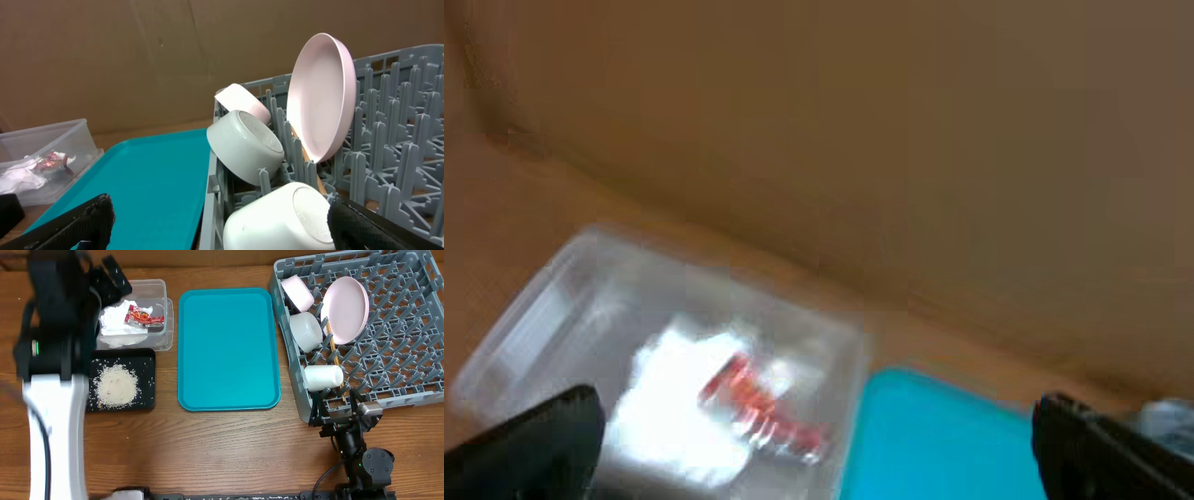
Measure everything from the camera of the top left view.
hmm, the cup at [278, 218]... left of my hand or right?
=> Right, that's it.
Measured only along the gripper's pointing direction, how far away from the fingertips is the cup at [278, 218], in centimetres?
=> 5.7 centimetres.
